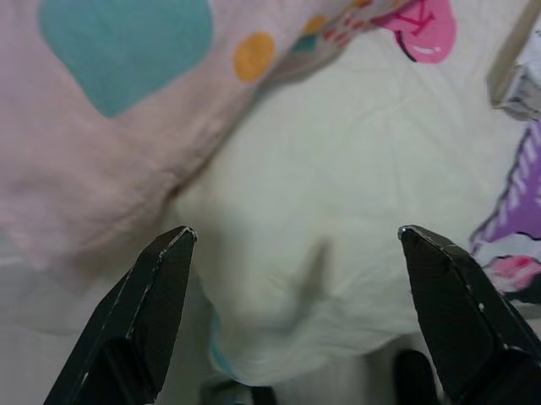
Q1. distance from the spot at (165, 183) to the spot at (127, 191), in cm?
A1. 1.5cm

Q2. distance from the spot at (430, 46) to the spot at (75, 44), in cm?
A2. 19.1cm

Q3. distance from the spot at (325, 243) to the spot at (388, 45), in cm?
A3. 12.0cm

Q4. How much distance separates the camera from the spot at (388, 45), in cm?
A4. 19.7cm

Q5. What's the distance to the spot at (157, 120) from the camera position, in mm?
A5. 119mm

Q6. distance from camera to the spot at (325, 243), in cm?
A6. 18.7cm

